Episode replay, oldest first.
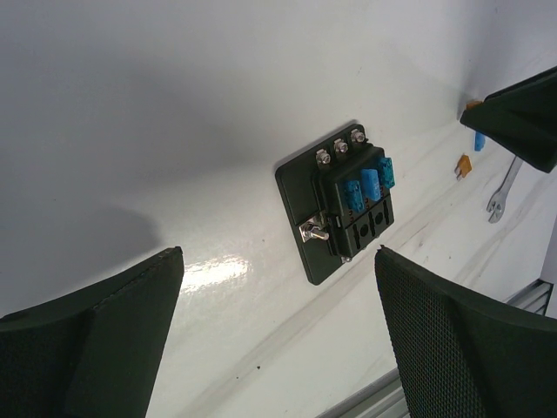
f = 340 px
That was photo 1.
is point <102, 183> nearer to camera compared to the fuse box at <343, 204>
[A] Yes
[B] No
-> A
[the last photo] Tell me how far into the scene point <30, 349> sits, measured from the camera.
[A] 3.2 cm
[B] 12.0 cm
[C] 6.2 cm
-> C
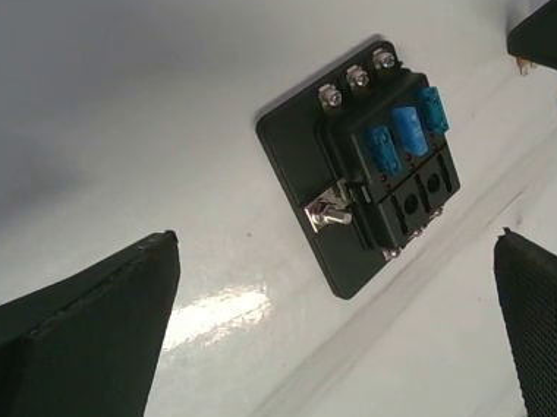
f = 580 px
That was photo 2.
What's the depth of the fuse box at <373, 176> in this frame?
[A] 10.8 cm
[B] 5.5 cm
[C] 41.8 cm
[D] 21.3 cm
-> D
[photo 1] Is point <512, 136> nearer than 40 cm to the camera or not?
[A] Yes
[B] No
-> A
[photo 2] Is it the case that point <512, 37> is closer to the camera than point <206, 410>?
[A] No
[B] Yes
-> A
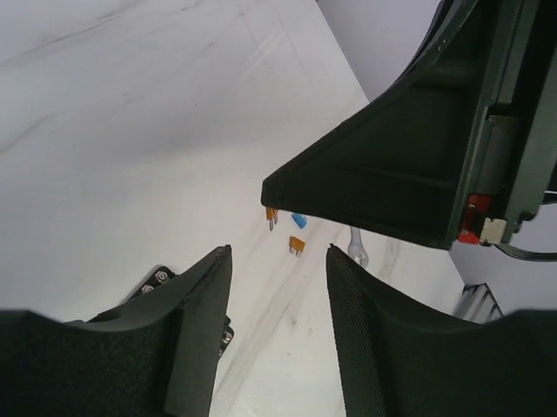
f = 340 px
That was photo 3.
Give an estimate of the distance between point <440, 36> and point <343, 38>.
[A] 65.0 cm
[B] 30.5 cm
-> A
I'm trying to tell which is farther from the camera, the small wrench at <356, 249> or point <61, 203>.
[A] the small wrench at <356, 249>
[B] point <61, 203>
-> A
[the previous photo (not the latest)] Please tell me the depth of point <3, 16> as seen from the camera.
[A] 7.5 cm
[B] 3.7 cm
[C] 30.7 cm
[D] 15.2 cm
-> D
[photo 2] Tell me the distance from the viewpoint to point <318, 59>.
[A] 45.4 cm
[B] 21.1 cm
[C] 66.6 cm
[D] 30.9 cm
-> B
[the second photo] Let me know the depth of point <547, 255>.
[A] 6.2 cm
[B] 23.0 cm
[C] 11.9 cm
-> C
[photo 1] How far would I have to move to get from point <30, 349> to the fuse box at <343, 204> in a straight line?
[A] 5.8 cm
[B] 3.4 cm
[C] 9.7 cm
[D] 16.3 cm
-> D
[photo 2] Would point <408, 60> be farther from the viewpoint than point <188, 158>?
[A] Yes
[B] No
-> A
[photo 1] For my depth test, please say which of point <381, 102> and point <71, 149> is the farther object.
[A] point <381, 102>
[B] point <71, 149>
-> A
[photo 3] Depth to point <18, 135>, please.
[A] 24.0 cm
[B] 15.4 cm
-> A
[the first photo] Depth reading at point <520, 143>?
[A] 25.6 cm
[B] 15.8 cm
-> A
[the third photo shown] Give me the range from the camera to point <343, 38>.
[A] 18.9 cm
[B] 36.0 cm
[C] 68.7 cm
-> C
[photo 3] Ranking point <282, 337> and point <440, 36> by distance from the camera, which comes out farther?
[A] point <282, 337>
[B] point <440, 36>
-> A
